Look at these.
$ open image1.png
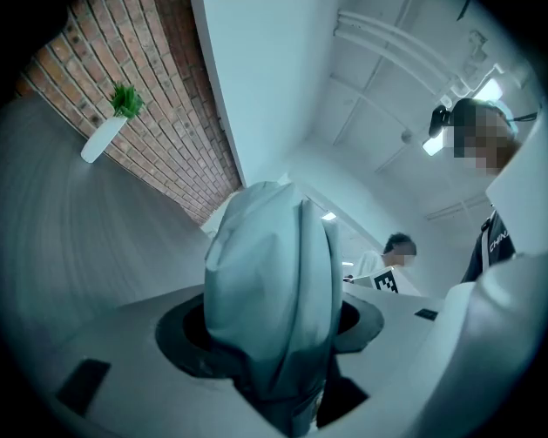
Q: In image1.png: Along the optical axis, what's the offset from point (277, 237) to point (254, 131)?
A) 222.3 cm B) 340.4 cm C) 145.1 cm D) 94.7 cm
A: D)
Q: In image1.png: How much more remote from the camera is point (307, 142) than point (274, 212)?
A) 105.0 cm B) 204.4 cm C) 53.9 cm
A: B)
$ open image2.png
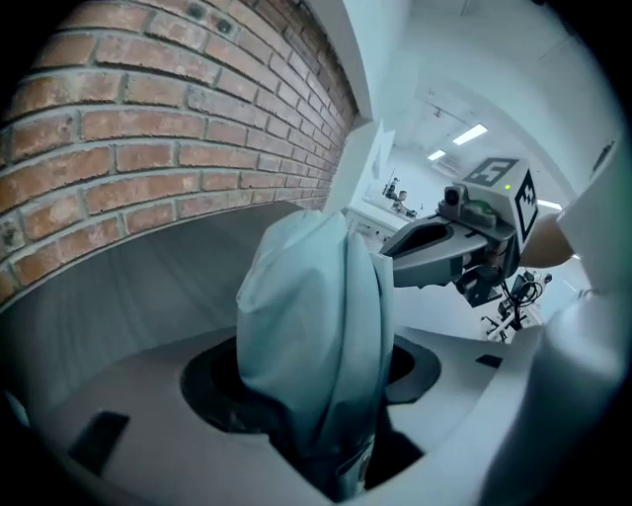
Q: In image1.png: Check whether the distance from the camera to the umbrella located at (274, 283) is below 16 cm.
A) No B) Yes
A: B)
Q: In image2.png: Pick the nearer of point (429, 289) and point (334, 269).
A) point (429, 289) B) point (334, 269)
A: B)
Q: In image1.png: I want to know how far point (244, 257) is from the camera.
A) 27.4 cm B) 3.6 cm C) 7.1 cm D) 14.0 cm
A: C)
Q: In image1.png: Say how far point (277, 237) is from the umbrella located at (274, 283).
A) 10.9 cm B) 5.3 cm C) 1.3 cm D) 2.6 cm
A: D)
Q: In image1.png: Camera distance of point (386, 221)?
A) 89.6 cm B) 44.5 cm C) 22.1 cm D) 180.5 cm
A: D)
